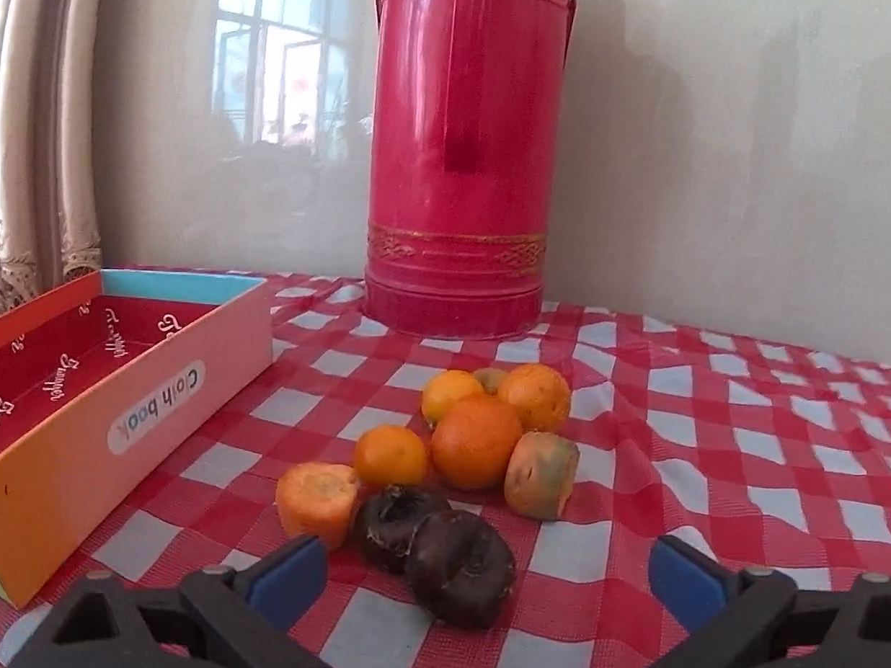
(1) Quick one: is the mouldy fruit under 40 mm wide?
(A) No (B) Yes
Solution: B
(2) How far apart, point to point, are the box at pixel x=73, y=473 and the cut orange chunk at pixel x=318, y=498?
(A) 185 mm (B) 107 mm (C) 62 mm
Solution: B
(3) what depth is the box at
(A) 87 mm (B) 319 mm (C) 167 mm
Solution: C
